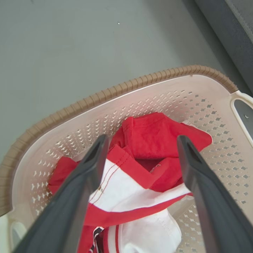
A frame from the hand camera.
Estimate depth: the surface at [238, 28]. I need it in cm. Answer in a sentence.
It's about 32.8 centimeters away.

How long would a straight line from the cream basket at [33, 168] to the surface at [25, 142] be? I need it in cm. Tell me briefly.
roughly 3.8 centimeters

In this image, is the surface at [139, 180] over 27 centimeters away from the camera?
nope

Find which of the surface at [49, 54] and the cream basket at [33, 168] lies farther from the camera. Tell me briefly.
The surface at [49, 54].

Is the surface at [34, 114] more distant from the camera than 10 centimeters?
yep

